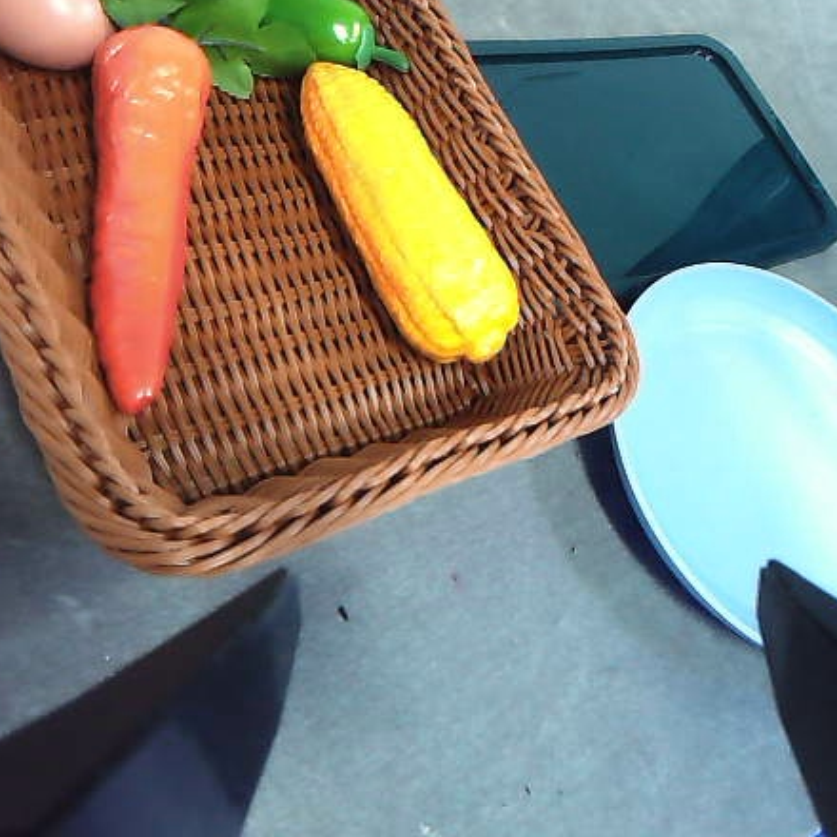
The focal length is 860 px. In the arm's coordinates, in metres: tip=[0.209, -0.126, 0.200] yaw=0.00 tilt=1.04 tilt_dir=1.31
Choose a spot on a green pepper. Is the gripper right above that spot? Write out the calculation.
Green pepper: pixel (337, 29)
Spot straight below the gripper: (296, 810)
Offset right in the picture ≈ -0.038 m, ignoring height (the point only appears right of the landing spot because of the viewpoint)
Offset up in the picture ≈ 0.274 m
Picture right, in the arm's axes = (cos(yaw), sin(yaw)) = (cos(0.00), sin(0.00)) = (1.000, 0.000)
Picture up, in the arm's axes = (-sin(yaw), cos(yaw)) = (0.000, 1.000)
Move = offset right × picture right + offset up × picture up = -0.038 × (1.000, 0.000) + 0.274 × (0.000, 1.000) = (-0.038, 0.274) m
Target = tip + move = (0.209, -0.126) + (-0.038, 0.274) = (0.171, 0.148) m
Distance to move = √((-0.038)² + 0.274²) = 0.277 m
Lined up (within 0.02 m)? 0.277 ≥ 0.02, so no
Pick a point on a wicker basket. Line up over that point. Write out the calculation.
Wicker basket: pixel (299, 419)
Spot straight below the gripper: (296, 810)
Offset right in the picture ≈ -0.022 m
Offset up in the picture ≈ 0.120 m
Picture right, in the arm's axes = (cos(yaw), sin(yaw)) = (cos(0.00), sin(0.00)) = (1.000, 0.000)
Picture up, in the arm's axes = (-sin(yaw), cos(yaw)) = (0.000, 1.000)
Move = offset right × picture right + offset up × picture up = -0.022 × (1.000, 0.000) + 0.120 × (0.000, 1.000) = (-0.022, 0.120) m
Target = tip + move = (0.209, -0.126) + (-0.022, 0.120) = (0.187, -0.006) m
Distance to move = √((-0.022)² + 0.120²) = 0.122 m
Lined up before moving (within 0.02 m)? 0.122 ≥ 0.02, so no
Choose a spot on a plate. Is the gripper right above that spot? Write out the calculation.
Plate: pixel (773, 436)
Spot straight below the gripper: (296, 810)
Offset right in the picture ≈ 0.206 m
Offset up in the picture ≈ 0.178 m
Picture right, in the arm's axes = (cos(yaw), sin(yaw)) = (cos(0.00), sin(0.00)) = (1.000, 0.000)
Picture up, in the arm's axes = (-sin(yaw), cos(yaw)) = (0.000, 1.000)
Move = offset right × picture right + offset up × picture up = 0.206 × (1.000, 0.000) + 0.178 × (0.000, 1.000) = (0.206, 0.178) m
Target = tip + move = (0.209, -0.126) + (0.206, 0.178) = (0.415, 0.052) m
Distance to move = √(0.206² + 0.178²) = 0.272 m
Lined up (within 0.02 m)? 0.272 ≥ 0.02, so no
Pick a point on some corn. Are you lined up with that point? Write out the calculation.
Corn: pixel (438, 274)
Spot straight below the gripper: (296, 810)
Offset right in the picture ≈ 0.013 m
Offset up in the picture ≈ 0.163 m
Picture right, in the arm's axes = (cos(yaw), sin(yaw)) = (cos(0.00), sin(0.00)) = (1.000, 0.000)
Picture up, in the arm's axes = (-sin(yaw), cos(yaw)) = (0.000, 1.000)
Move = offset right × picture right + offset up × picture up = 0.013 × (1.000, 0.000) + 0.163 × (0.000, 1.000) = (0.013, 0.163) m
Target = tip + move = (0.209, -0.126) + (0.013, 0.163) = (0.222, 0.037) m
Distance to move = √(0.013² + 0.163²) = 0.164 m
Lined up (within 0.02 m)? 0.164 ≥ 0.02, so no
